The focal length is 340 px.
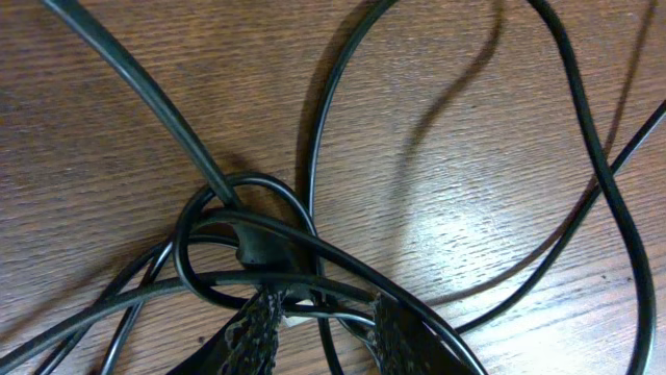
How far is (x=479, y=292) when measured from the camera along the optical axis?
14.0 centimetres

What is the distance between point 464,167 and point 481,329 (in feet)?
0.245

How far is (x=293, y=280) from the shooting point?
0.098 meters

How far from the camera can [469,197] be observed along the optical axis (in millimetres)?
127

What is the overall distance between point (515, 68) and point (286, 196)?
0.092m

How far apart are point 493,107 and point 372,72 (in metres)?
0.049

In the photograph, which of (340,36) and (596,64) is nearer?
(340,36)

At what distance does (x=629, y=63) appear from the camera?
5.23 inches

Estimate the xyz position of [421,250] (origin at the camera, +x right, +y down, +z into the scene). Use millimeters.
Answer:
(33, 23, 127)

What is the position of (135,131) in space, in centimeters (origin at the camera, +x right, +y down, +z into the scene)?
(-5.3, -1.5, 9.1)

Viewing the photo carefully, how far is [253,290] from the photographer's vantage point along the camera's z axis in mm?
110

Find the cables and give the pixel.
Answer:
(251,245)

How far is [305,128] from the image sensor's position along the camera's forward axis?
0.103 meters

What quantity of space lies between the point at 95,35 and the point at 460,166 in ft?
0.363

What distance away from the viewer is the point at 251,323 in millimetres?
71

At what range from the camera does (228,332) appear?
0.220ft

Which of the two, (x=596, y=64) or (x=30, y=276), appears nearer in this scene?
(x=30, y=276)

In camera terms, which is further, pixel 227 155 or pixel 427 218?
pixel 427 218
